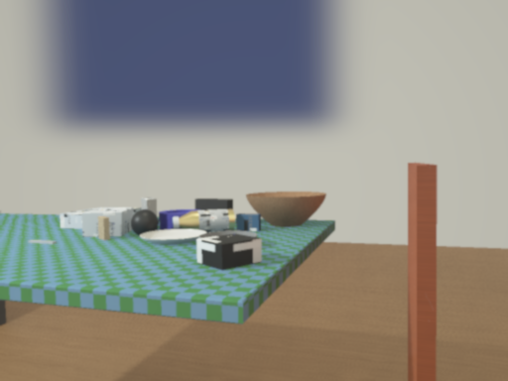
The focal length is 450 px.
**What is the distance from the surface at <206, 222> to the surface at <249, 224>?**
Approx. 11.1cm

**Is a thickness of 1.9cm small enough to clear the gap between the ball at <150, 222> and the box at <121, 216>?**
Yep

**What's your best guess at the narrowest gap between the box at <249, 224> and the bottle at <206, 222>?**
Approx. 0.9cm

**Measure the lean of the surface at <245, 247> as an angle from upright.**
Approx. 0 deg

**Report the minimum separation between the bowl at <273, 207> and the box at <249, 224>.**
Approx. 2.8cm

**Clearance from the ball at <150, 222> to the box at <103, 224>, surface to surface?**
Approx. 5.0cm

